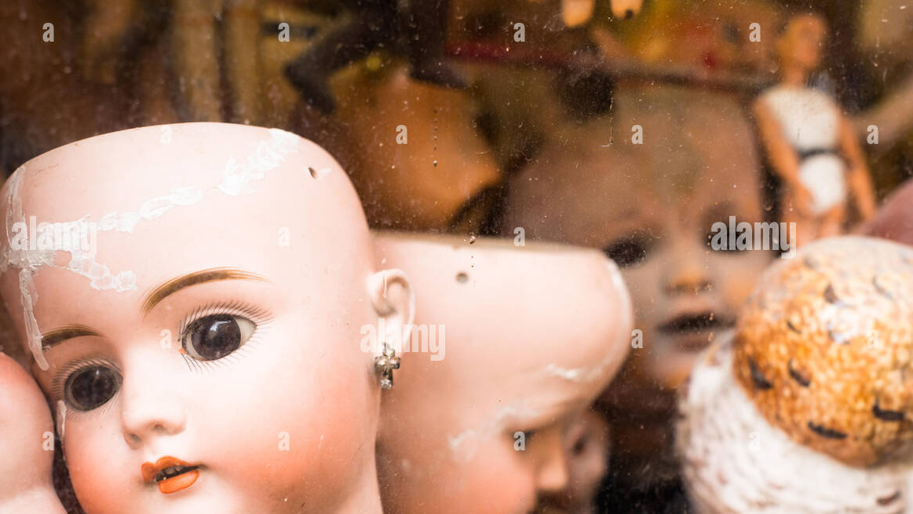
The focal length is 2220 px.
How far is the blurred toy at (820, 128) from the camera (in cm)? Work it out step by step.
Edge pixels: (784, 26), (843, 230)
Real size ≈ 5.2 cm
Size in the image = sqrt((843 - 784)^2 + (230 - 26)^2) = 212 px
Distance = focal length * real size / size in the image = 2220 * 5.2 / 212 = 54.5 cm
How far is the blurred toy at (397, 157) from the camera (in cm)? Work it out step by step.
Edge pixels: (333, 77), (447, 228)
Real size ≈ 4.5 cm
Size in the image = sqrt((447 - 333)^2 + (228 - 77)^2) = 189 px
Distance = focal length * real size / size in the image = 2220 * 4.5 / 189 = 52.9 cm
